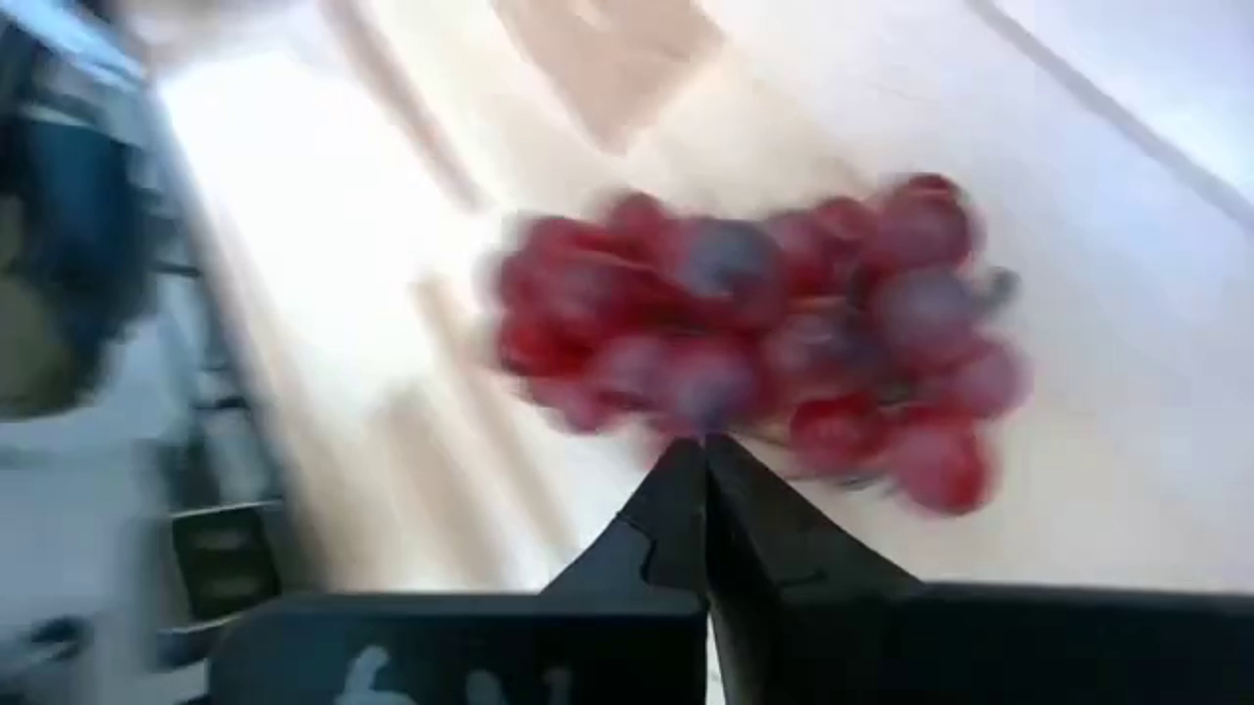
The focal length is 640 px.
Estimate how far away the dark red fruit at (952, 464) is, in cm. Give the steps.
Physical size ≈ 1.8 cm
Endpoints: (885, 442), (991, 477)
Size in pixels = sqrt((991 - 885)^2 + (477 - 442)^2) = 112 px
Depth = focal length * physical size / size in pixels = 640 * 1.8 / 112 = 10.3 cm
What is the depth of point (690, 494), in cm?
8.2
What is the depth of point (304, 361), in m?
0.24
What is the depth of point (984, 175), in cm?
13.1
